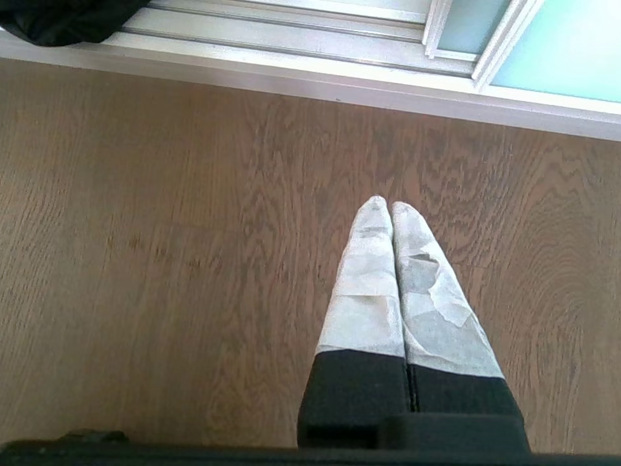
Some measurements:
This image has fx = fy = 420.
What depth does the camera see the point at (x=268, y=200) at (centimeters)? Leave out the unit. 64.6
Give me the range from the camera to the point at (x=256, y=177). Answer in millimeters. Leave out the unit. 651
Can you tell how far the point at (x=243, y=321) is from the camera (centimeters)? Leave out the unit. 63.0
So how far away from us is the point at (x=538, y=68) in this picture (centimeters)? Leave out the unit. 46.8
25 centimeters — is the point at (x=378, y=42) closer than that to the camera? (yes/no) no
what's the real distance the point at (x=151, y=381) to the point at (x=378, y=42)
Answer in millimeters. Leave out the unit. 590
